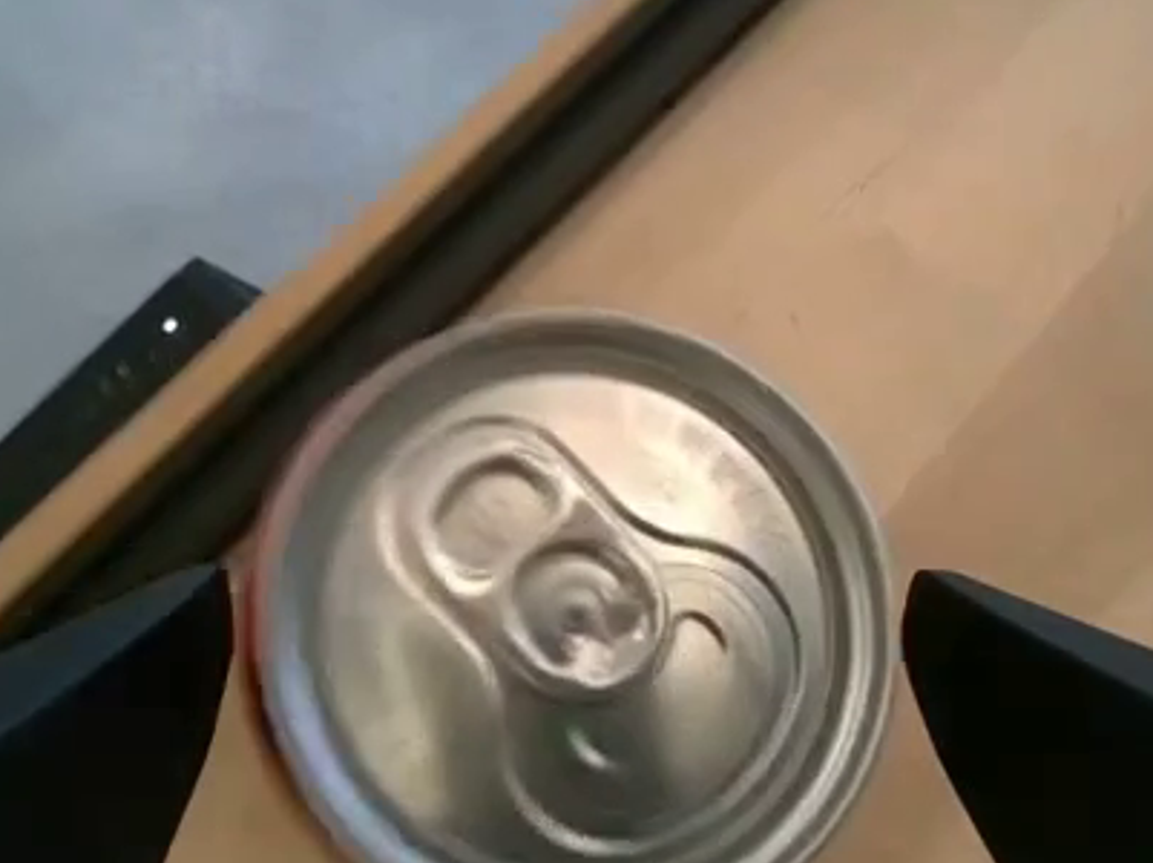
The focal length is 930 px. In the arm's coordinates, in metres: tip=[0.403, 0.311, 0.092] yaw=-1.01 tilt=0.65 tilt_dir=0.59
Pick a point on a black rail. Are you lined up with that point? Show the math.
Black rail: at (392, 303)
Where the gripper would land if lowered vertically: (515, 672)
Gap right in the picture ~ -0.026 m
Gap up in the picture ~ 0.079 m
Picture right, in the arm's axes = (cos(yaw), sin(yaw)) = (cos(-1.01), sin(-1.01)) = (0.532, -0.847)
Picture up, in the arm's axes = (-sin(yaw), cos(yaw)) = (0.847, 0.532)
Move = gap right * picture right + gap up * picture up = -0.026 * (0.532, -0.847) + 0.079 * (0.847, 0.532) = (0.053, 0.064) m
Goal = tip + move = (0.403, 0.311) + (0.053, 0.064) = (0.456, 0.375) m
Distance to move = sqrt(0.053**2 + 0.064**2) = 0.083 m
Lined up (within 0.02 m)? 0.083 >= 0.02, so no
